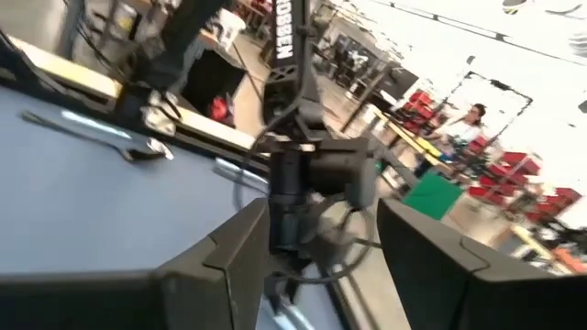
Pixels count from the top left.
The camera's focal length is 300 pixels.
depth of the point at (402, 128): 348.4 cm
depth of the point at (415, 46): 435.0 cm
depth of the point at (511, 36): 375.4 cm
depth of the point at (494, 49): 387.5 cm
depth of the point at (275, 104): 34.2 cm
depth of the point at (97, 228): 35.5 cm
